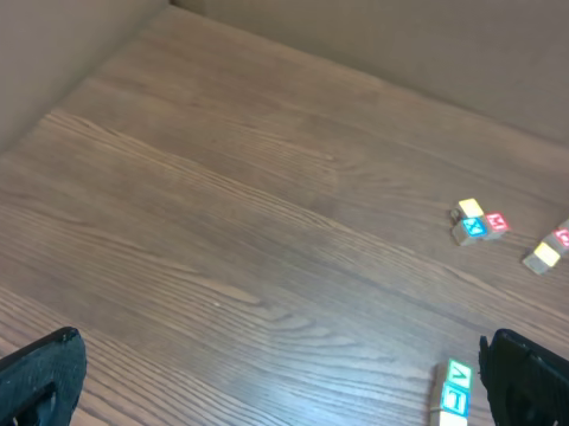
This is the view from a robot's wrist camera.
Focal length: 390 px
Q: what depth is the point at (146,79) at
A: 703 millimeters
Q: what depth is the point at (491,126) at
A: 756 millimeters
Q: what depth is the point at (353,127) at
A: 704 millimeters
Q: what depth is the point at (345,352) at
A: 484 millimeters
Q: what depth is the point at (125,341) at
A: 456 millimeters
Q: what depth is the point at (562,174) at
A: 709 millimeters
